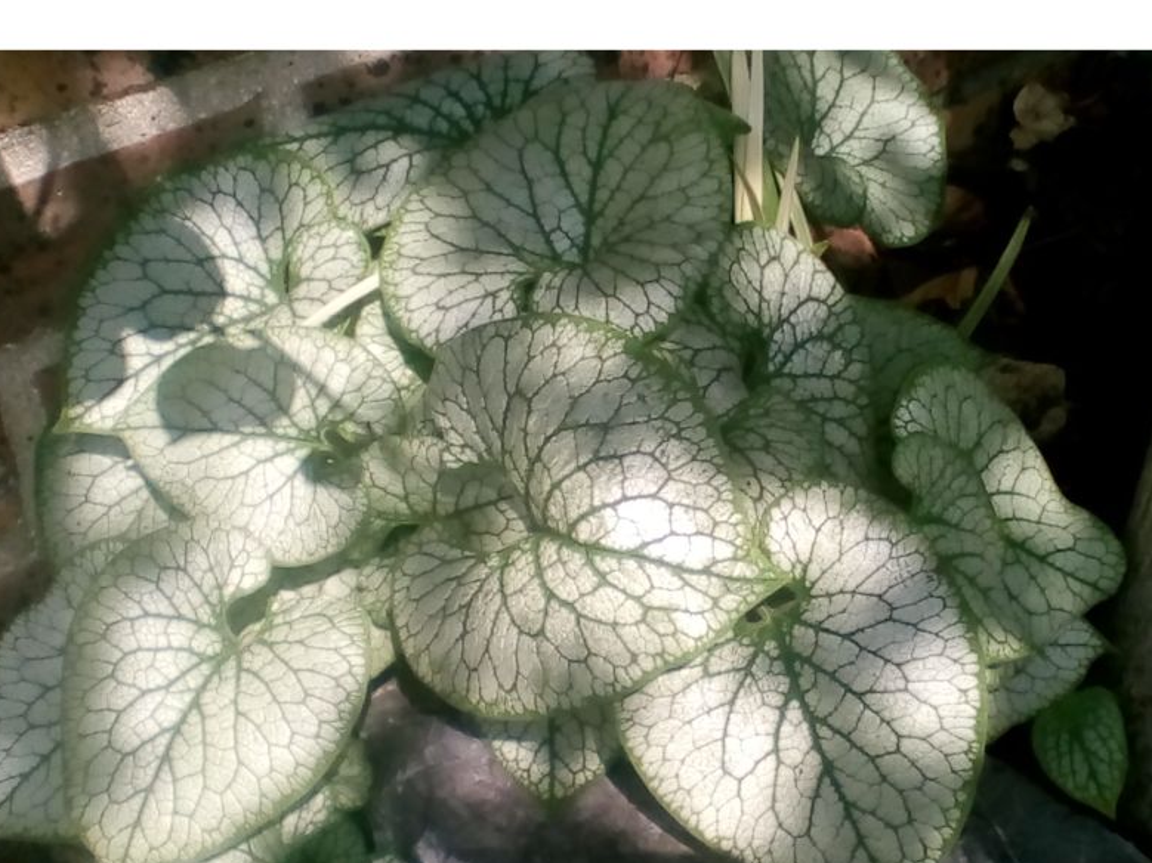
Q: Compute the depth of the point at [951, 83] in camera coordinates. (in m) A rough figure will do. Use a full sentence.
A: The distance from the camera to the point at [951, 83] is 1.24 m.
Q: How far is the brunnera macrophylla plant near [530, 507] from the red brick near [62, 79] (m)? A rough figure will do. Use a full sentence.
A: distance from the brunnera macrophylla plant near [530, 507] to the red brick near [62, 79] is roughly 0.28 m
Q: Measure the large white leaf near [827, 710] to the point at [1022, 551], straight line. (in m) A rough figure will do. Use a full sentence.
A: The direct distance between the large white leaf near [827, 710] and the point at [1022, 551] works out to 0.16 m.
